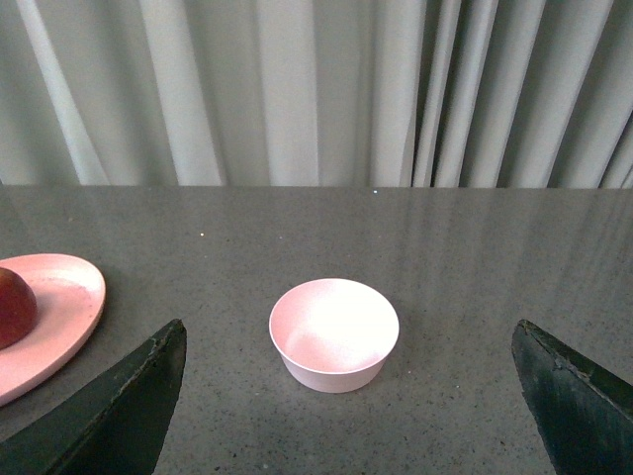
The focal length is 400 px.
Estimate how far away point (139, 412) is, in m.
0.078
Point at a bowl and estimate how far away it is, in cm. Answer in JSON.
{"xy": [335, 335], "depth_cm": 41.4}
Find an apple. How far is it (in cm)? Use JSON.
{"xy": [15, 308], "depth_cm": 38.6}
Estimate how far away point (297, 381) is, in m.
0.367
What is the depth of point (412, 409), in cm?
34.3
